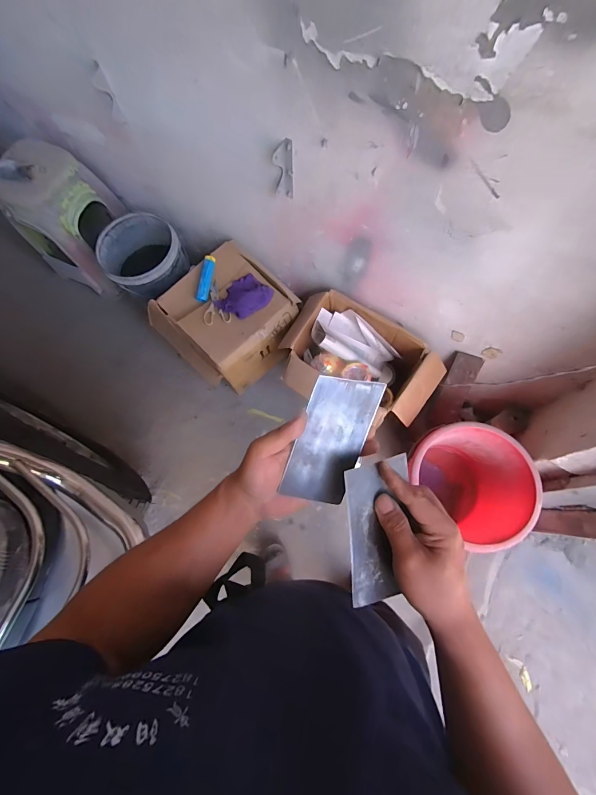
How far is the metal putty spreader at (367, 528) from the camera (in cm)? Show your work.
Endpoints: (372, 456), (372, 605)
True size: about 14.4 cm
Size in pixels = 605 - 456 = 149 px
Focal length: about 340 px
Depth = focal length * true size / size in pixels = 340 * 14.4 / 149 = 32.9 cm
